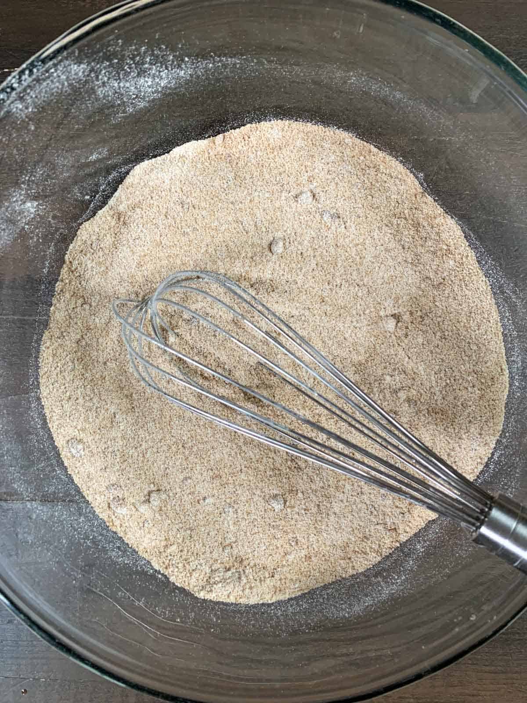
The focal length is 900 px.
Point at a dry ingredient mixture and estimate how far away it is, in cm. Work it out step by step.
Pixel: (328, 293)
Edge pixels: (156, 564), (381, 153)
Size in the image = √((381 − 156)² + (564 − 153)²) = 469 px
Physical size ≈ 17.3 cm
Distance = focal length × physical size ÷ size in the image = 900 × 17.3 ÷ 469 = 33.2 cm
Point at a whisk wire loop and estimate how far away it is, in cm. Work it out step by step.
Pixel: (309, 360)
Edge pixels: (124, 298), (486, 512)
Size in the image = √((486 − 124)² + (512 − 298)²) = 421 px
Physical size ≈ 14.6 cm
Distance = focal length × physical size ÷ size in the image = 900 × 14.6 ÷ 421 = 31.2 cm
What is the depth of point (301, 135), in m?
0.339
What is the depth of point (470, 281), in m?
0.336
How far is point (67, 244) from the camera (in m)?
0.339
